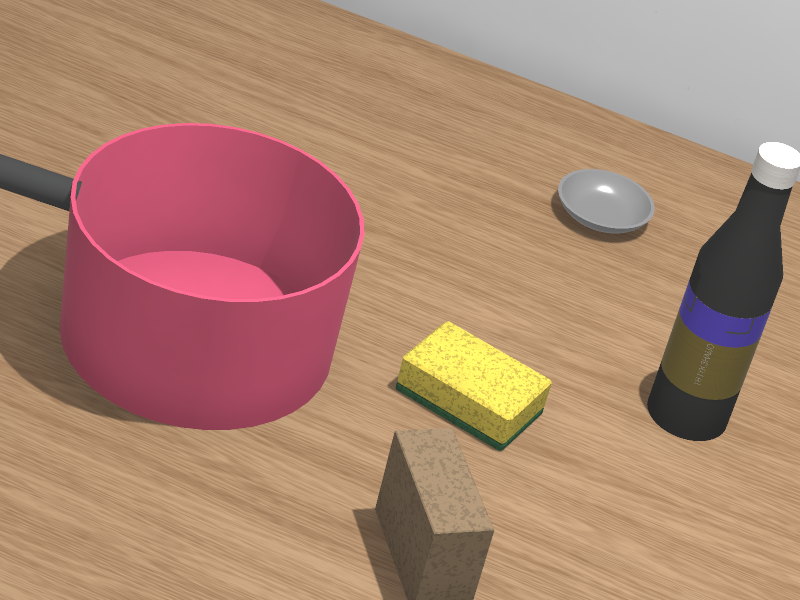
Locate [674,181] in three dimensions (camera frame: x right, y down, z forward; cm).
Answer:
(23.0, -9.9, 180.5)

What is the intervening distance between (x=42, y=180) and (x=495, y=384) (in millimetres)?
341

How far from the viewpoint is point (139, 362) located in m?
1.428

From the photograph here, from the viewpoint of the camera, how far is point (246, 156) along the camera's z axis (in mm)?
1550

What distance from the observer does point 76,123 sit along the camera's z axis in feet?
5.602

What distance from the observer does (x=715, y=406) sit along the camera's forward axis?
1.527 metres

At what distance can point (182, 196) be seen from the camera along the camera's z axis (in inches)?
61.75

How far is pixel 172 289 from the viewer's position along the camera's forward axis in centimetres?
138.4

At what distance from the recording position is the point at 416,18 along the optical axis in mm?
1898

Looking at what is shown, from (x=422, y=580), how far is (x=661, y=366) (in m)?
0.293

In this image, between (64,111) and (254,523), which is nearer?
(254,523)

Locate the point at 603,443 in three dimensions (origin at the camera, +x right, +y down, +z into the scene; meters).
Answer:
(0.144, 0.101, 1.525)

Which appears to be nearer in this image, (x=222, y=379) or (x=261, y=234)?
(x=222, y=379)

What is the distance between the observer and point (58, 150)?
1675mm

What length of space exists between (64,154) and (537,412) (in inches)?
16.99

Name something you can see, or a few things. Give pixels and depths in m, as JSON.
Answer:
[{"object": "bowl", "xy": [605, 200], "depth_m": 1.757}, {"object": "sponge", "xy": [473, 385], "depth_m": 1.498}]

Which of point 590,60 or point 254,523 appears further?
point 590,60

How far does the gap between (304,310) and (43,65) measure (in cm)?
45.7
